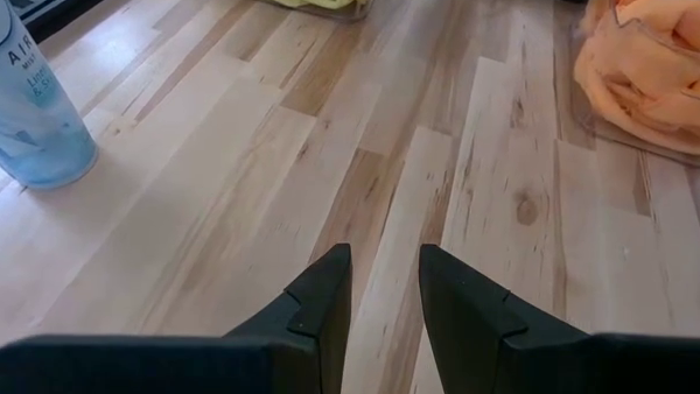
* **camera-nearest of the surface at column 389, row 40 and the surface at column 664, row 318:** the surface at column 664, row 318
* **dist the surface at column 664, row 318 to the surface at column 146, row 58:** 49 cm
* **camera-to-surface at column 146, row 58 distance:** 37 cm
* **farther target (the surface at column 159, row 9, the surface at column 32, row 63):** the surface at column 159, row 9
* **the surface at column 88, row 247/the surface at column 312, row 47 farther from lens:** the surface at column 312, row 47
